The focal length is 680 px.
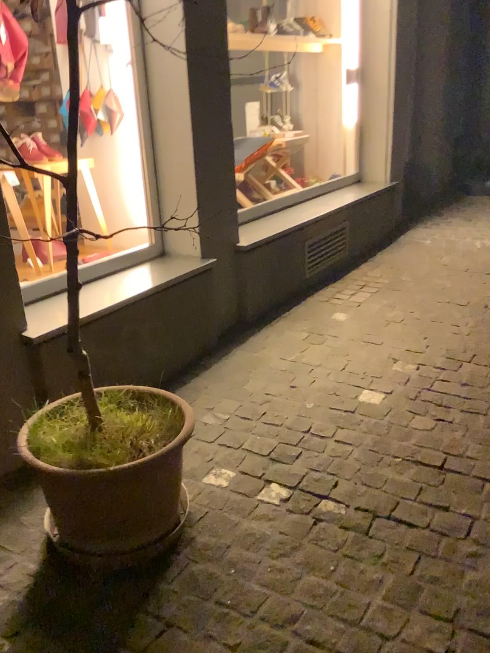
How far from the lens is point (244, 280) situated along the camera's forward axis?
138 inches

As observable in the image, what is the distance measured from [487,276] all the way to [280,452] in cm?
232

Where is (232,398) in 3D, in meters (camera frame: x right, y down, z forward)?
(-0.05, 0.30, 2.78)

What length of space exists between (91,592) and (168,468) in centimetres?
38

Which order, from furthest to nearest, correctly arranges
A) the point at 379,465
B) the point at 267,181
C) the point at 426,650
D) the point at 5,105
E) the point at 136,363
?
the point at 267,181 > the point at 5,105 > the point at 136,363 > the point at 379,465 > the point at 426,650

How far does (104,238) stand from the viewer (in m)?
3.44

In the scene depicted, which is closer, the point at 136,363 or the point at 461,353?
the point at 136,363

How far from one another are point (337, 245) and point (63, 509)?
300 cm

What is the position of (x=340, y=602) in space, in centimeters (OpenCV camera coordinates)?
(24, 71, 172)

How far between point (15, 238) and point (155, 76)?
944 mm

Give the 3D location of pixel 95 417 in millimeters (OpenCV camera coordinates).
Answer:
(-427, 259, 1917)

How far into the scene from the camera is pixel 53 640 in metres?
1.63

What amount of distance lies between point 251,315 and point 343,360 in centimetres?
69

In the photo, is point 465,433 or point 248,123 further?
point 248,123

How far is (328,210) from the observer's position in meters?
4.35

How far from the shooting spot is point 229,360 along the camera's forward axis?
123 inches

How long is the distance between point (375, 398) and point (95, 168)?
5.78 feet

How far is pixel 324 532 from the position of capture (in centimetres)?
198

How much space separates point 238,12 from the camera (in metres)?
4.28

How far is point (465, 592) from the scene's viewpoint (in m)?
1.75

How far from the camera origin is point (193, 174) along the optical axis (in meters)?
3.09

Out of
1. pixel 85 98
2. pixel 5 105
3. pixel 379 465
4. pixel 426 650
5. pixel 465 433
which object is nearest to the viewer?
pixel 426 650

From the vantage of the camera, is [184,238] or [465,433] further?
[184,238]
